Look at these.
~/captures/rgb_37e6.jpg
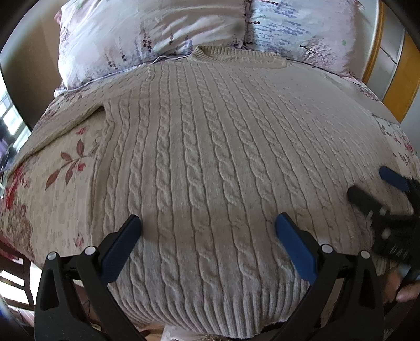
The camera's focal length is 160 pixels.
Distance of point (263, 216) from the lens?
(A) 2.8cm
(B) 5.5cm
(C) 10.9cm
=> C
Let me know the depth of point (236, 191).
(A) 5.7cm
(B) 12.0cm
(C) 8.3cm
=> B
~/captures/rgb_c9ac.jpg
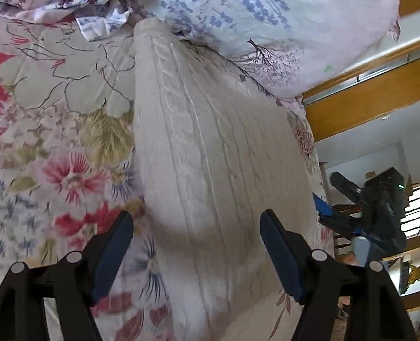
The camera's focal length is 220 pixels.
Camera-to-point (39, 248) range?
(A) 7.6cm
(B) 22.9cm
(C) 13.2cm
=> A
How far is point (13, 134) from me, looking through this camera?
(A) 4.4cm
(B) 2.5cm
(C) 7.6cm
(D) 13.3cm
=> C
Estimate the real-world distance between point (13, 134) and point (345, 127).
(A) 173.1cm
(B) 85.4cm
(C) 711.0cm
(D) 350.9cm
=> A
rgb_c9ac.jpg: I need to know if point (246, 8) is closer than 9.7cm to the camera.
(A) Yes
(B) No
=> B
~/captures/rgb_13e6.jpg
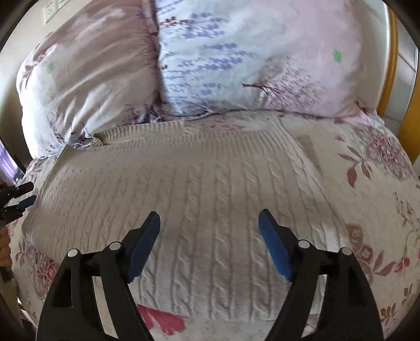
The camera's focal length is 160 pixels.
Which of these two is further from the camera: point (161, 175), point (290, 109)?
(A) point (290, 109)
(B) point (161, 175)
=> A
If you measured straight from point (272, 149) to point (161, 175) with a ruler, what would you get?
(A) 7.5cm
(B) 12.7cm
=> B
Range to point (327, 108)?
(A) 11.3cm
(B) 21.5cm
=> B
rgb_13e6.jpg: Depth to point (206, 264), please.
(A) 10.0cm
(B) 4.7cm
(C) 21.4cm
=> A
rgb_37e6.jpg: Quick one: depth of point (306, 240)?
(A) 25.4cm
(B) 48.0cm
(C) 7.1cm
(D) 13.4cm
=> C
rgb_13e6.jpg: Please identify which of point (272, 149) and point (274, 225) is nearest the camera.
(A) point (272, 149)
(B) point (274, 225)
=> B
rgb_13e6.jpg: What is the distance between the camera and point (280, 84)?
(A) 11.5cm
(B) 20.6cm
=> B
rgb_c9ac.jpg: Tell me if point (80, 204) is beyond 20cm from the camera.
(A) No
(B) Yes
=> A
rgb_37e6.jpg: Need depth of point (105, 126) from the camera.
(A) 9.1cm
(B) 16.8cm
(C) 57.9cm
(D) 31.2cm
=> B
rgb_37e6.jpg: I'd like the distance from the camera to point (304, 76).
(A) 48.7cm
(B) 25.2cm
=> B
